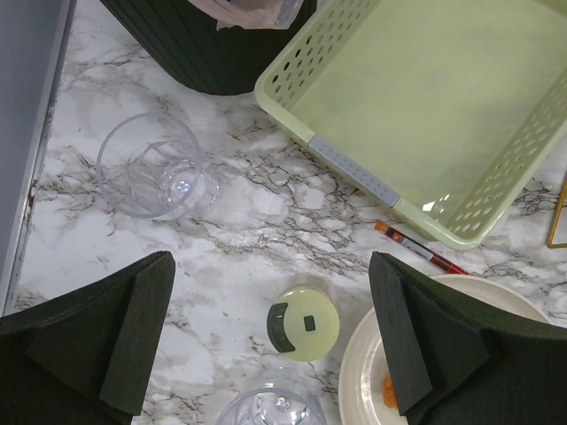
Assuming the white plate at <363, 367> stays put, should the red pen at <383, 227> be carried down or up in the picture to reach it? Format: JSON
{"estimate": "down"}

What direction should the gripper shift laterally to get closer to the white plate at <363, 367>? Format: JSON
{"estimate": "right"}

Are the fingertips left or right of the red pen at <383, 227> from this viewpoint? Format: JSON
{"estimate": "left"}

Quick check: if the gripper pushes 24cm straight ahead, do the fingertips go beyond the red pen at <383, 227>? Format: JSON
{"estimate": true}

